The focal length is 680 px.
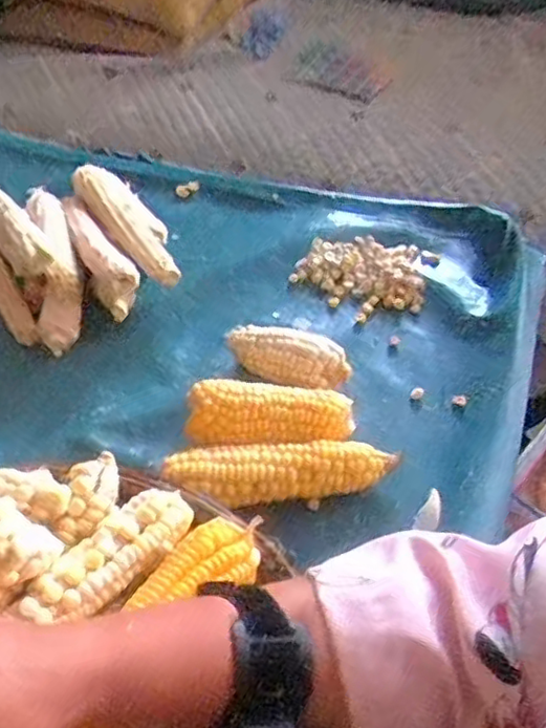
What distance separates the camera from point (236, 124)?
1.29 m

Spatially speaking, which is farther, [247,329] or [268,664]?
[247,329]

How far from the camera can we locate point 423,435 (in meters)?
0.54

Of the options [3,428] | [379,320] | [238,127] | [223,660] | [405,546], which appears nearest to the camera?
[223,660]

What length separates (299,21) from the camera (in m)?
1.38

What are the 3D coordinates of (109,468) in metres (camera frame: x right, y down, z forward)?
(-0.102, 0.065, 0.422)

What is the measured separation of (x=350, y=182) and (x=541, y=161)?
43.7 cm

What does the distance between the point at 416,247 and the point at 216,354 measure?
221 millimetres

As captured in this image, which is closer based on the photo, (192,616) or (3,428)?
(192,616)

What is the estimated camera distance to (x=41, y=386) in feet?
1.84

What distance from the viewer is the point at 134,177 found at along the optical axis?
0.72m

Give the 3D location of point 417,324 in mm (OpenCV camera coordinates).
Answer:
(125, -33, 594)

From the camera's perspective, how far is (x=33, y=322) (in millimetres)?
585

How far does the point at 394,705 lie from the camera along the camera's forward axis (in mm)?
301

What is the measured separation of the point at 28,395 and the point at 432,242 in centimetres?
39.2

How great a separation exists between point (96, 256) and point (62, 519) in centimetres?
26.4

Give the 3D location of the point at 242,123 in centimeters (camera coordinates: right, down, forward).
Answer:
(-5.6, -44.0, 128.9)

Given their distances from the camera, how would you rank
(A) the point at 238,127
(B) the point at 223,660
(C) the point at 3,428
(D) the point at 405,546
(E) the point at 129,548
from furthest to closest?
1. (A) the point at 238,127
2. (C) the point at 3,428
3. (E) the point at 129,548
4. (D) the point at 405,546
5. (B) the point at 223,660

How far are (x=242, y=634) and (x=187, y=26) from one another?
1.42 meters

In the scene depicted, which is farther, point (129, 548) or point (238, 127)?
point (238, 127)

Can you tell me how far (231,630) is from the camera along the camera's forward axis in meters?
0.29

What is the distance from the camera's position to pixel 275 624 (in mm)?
296
